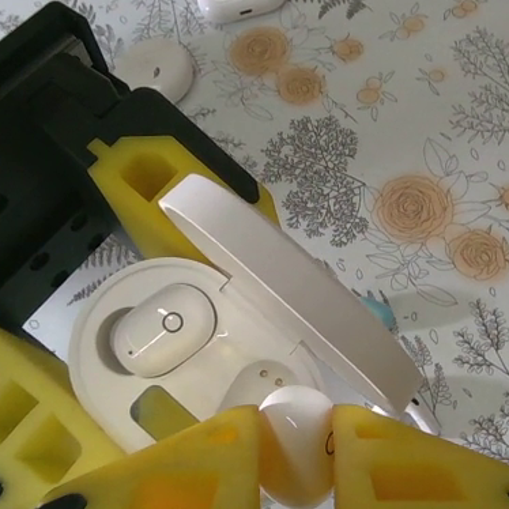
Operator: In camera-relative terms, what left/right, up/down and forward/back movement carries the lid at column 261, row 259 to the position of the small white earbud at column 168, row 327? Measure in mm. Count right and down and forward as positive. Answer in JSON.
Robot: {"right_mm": -20, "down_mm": 15, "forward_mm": 21}
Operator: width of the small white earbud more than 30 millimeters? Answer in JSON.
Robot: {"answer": false}
